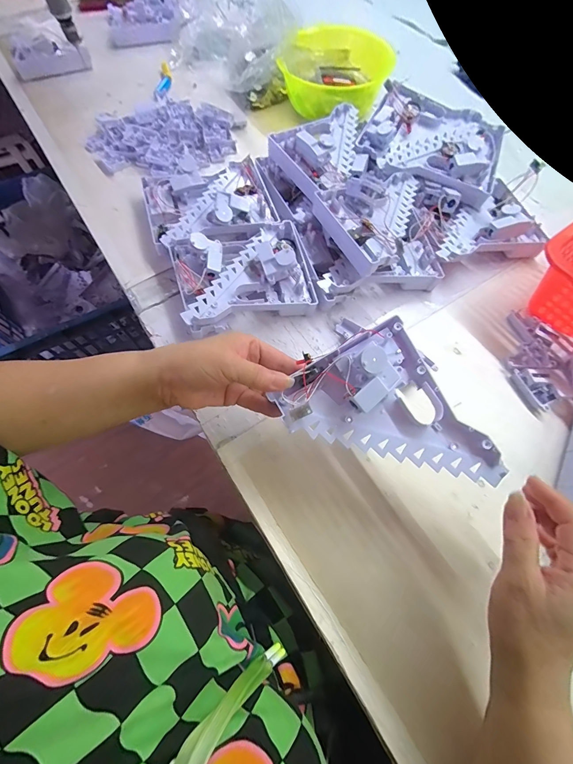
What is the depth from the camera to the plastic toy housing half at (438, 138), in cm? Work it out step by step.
Edges: (363, 126), (495, 177)
Physical size across the line of sight: about 20.5 cm
Size in the image = sqrt((495 - 363)^2 + (177 - 126)^2) = 142 px
Focal length: about 320 px
Distance = focal length * physical size / size in the image = 320 * 20.5 / 142 = 46.2 cm
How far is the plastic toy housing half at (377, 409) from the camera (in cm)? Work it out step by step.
Edges: (377, 325), (497, 486)
Physical size across the line of sight: about 17.0 cm
Size in the image = sqrt((497 - 377)^2 + (486 - 325)^2) = 201 px
Distance = focal length * physical size / size in the image = 320 * 17.0 / 201 = 27.1 cm
